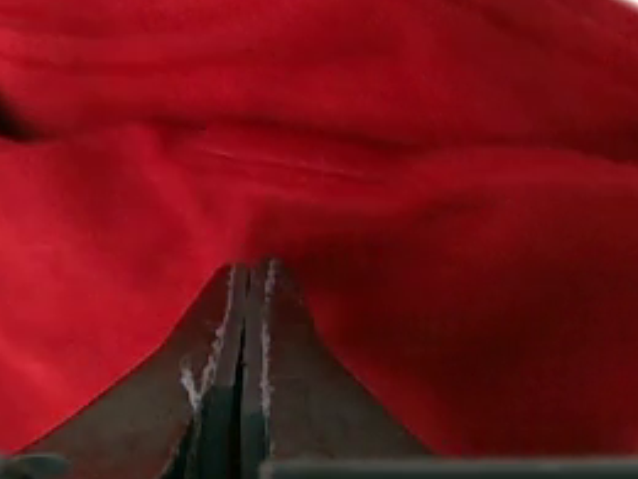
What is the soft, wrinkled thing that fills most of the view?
A piece of fabric

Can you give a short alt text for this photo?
Close-up of dark gripper fingers with frayed pale edges against folded red cloth.

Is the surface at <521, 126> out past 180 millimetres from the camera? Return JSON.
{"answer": false}

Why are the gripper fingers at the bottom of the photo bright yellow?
They aren't bright yellow; they are a dark grey-brown colour.

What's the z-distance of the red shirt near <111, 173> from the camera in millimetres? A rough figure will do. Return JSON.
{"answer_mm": 178}

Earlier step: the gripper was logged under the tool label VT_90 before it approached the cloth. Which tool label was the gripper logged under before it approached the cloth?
It was logged under the tool label VT_90.

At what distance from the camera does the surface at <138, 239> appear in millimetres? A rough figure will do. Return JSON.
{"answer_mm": 178}

